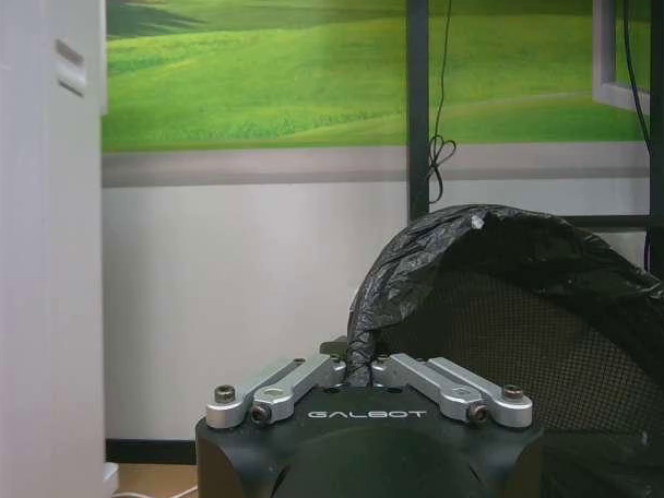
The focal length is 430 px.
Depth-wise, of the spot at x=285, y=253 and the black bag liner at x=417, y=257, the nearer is the black bag liner at x=417, y=257.
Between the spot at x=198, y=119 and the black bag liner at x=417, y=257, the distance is 969 mm.
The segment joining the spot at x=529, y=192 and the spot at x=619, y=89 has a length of 316 mm.
